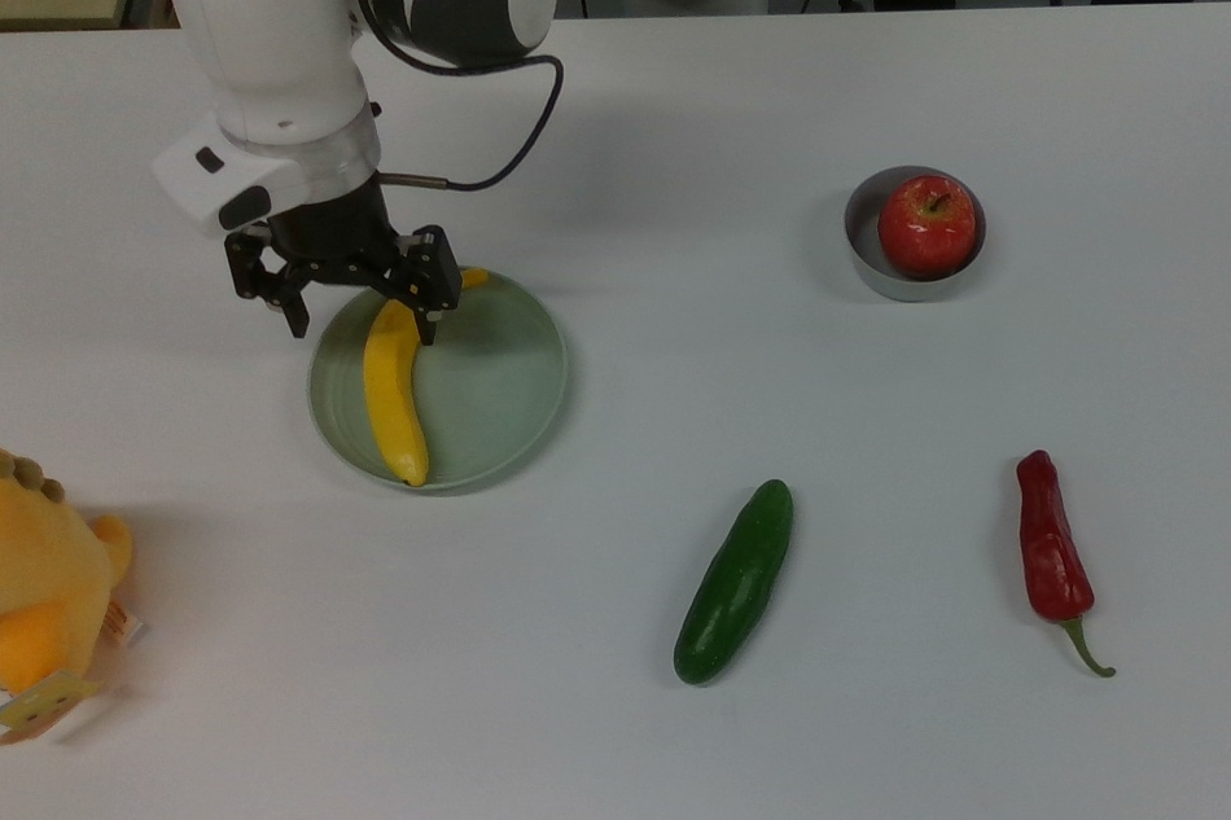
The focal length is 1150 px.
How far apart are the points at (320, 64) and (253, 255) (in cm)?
19.9
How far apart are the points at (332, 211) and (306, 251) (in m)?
0.042
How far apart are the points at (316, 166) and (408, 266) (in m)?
0.145
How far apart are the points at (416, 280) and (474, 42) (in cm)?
22.0
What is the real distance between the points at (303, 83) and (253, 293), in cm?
22.8
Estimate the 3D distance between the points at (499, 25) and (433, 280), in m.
0.208
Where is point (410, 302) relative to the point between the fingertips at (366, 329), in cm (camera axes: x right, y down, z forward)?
4.7, -1.5, -4.4
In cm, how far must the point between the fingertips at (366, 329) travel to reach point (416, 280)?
6.8
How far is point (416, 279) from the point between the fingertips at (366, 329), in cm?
6.9
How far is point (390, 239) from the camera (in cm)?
79.3
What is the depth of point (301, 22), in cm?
61.6
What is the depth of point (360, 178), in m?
0.715
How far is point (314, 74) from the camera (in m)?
0.641
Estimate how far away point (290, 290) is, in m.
0.817
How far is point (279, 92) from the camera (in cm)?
64.1
